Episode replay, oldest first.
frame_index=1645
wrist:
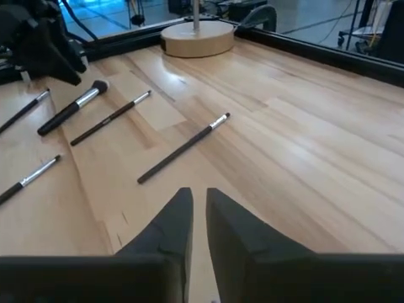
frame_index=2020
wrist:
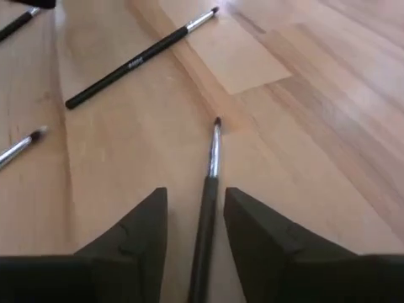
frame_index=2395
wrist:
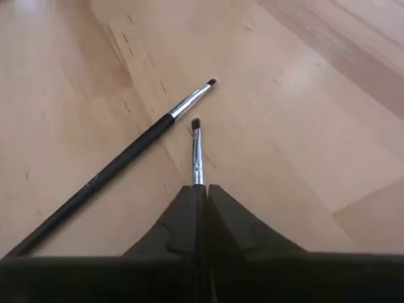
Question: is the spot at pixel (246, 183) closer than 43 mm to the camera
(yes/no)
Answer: No.

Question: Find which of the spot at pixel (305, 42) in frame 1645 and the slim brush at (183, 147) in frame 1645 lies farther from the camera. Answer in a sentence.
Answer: Of the spot at pixel (305, 42) in frame 1645 and the slim brush at (183, 147) in frame 1645, the camera is farther from the spot at pixel (305, 42) in frame 1645.

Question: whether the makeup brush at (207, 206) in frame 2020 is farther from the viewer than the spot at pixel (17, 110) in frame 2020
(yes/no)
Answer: No.

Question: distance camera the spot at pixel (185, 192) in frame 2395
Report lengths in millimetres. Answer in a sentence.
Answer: Looking through the camera, the spot at pixel (185, 192) in frame 2395 is about 98 mm away.

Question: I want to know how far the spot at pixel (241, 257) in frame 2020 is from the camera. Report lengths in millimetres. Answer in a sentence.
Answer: Measured from the camera, the spot at pixel (241, 257) in frame 2020 is 91 mm away.

